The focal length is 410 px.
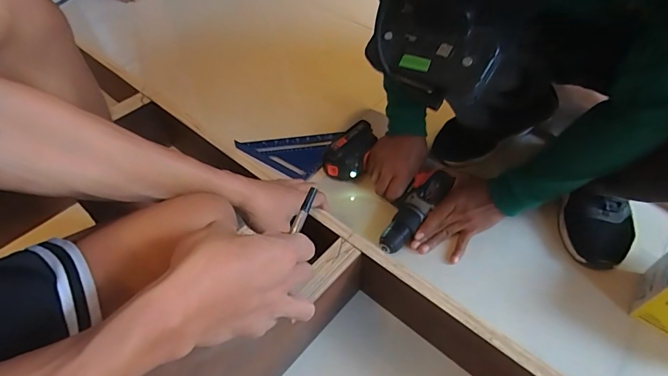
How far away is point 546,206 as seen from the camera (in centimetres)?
67.6

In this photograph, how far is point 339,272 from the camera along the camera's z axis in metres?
0.54

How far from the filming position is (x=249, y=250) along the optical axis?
11.82 inches

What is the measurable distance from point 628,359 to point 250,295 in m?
0.58

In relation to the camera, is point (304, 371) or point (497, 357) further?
point (304, 371)

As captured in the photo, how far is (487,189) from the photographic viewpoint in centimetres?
68.9

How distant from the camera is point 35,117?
1.056ft

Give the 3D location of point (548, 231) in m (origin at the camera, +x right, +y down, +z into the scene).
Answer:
(0.356, 0.072, 0.673)

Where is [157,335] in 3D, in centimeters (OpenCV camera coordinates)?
(-11.2, 9.3, 25.7)

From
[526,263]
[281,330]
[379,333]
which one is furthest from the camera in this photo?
[526,263]

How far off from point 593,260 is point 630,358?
0.14m

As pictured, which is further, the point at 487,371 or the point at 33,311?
the point at 487,371

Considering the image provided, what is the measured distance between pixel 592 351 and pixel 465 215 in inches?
10.32

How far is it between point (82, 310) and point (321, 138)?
601 millimetres

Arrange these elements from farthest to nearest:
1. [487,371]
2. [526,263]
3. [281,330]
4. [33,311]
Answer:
[526,263], [487,371], [281,330], [33,311]

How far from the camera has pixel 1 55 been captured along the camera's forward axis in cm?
33.2

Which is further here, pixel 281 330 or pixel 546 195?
pixel 546 195

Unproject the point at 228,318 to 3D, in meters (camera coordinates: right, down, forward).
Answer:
(-0.077, 0.096, 0.298)

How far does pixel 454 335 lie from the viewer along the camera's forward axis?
51.8 cm

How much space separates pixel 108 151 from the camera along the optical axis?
36.1 centimetres

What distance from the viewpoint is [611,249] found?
63.0 cm

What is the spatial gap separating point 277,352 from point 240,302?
0.786ft

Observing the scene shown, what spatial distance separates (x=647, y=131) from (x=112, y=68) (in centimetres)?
90.5
